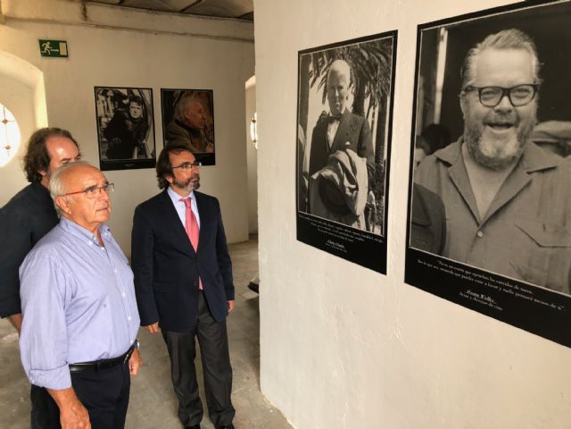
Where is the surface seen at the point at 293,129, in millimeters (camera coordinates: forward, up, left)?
(2455, 477, -47)

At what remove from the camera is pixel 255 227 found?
28.3 feet

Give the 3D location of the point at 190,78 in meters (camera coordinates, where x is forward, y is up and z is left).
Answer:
(6.55, 2.03, 1.42)

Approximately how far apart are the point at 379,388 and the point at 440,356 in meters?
0.47

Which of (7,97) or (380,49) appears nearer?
(380,49)

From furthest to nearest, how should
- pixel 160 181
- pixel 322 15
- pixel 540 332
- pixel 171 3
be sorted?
1. pixel 171 3
2. pixel 160 181
3. pixel 322 15
4. pixel 540 332

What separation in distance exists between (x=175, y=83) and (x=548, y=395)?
6.14 metres

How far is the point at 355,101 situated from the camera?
201 centimetres

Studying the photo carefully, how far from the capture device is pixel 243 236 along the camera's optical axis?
24.7ft

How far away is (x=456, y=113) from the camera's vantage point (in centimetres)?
155

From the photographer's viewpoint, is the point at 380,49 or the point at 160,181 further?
the point at 160,181

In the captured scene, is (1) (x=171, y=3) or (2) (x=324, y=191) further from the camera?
(1) (x=171, y=3)

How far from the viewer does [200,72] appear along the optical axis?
6.61 metres

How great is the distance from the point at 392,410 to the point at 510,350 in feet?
2.47

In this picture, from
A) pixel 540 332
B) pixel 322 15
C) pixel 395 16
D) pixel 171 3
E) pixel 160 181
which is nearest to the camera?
pixel 540 332

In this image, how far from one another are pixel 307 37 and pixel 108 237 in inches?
55.7

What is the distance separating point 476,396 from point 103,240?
1.69 meters

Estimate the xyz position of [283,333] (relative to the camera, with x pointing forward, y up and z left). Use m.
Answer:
(2.84, -0.77, 0.01)

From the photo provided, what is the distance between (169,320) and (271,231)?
814 mm

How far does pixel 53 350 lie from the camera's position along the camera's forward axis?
1.66 meters

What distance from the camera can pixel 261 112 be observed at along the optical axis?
9.02 ft

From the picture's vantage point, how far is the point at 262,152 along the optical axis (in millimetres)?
2793

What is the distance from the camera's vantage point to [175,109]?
6.50 m
